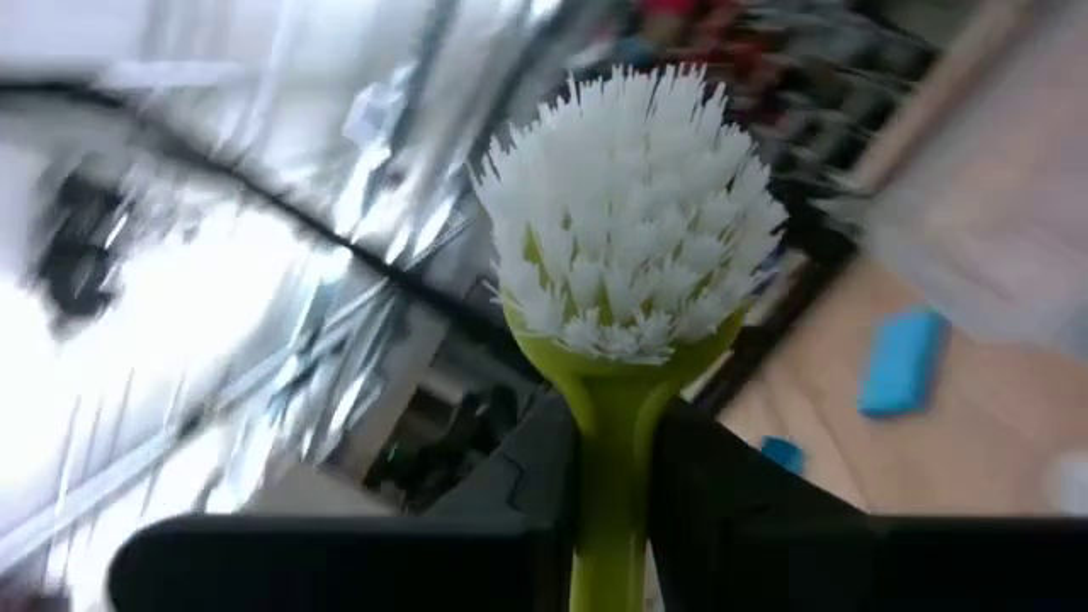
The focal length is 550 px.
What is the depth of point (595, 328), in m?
0.082
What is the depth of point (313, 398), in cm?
441.4
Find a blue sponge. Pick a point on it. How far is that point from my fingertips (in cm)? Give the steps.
Where the fingertips would meet: at (599, 403), depth ~ 10.9 cm
Blue sponge: at (908, 342), depth ~ 48.8 cm
Ahead = object depth - fingertip depth = 48.8 - 10.9 = 37.9 cm
Right of the fingertips ~ 31.4 cm
Down from the fingertips ~ 1.1 cm
Straight-line distance = sqrt(ahead**2 + right**2 + down**2) = sqrt(37.9**2 + 31.4**2 + 1.1**2) = 49.2 cm
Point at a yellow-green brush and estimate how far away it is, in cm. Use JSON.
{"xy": [636, 215], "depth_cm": 8.4}
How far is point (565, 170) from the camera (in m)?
0.088
